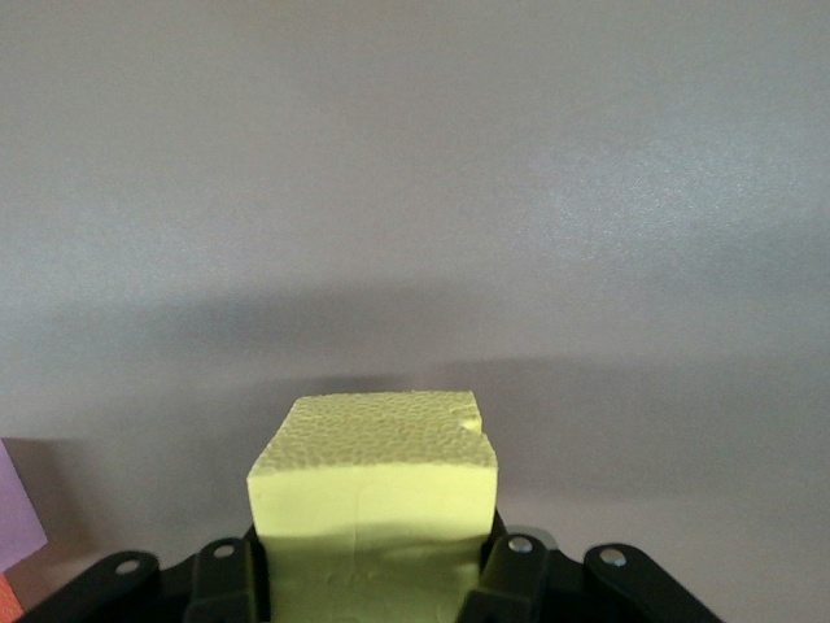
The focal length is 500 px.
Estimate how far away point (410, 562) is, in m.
0.116
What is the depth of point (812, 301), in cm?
22.4
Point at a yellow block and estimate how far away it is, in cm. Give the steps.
Location: (372, 486)
Edge pixels: (252, 507), (494, 507)
Size in pixels = 494 - 252 = 242 px
Real size ≈ 5.7 cm
Distance from the camera = focal length × real size / size in pixels = 500 × 5.7 / 242 = 11.8 cm
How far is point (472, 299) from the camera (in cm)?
23.8
